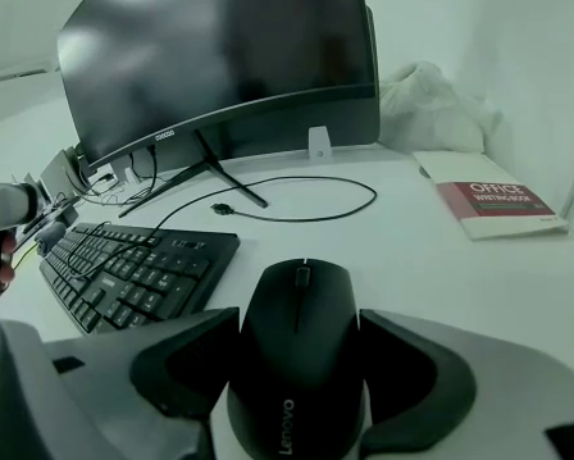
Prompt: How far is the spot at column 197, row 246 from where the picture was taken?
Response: 6.4 inches

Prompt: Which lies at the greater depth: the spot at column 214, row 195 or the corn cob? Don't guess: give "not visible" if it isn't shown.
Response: not visible

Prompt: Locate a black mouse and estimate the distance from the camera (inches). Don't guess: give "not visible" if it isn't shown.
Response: column 295, row 359, 3.4 inches

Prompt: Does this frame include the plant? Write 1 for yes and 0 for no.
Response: 0

